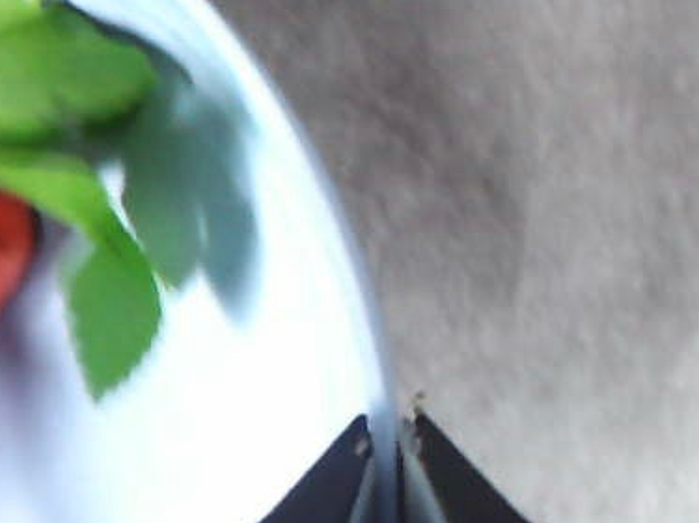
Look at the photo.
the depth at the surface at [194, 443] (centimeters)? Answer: Roughly 17.2 centimeters.
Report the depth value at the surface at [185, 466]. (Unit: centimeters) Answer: Its depth is about 17.4 centimeters.
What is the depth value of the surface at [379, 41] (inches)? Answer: It's 9.7 inches away.
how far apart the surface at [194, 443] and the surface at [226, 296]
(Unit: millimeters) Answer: I'd say 32 millimeters.
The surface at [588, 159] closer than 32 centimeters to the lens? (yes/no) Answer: yes
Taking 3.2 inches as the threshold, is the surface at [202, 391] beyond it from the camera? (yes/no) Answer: yes
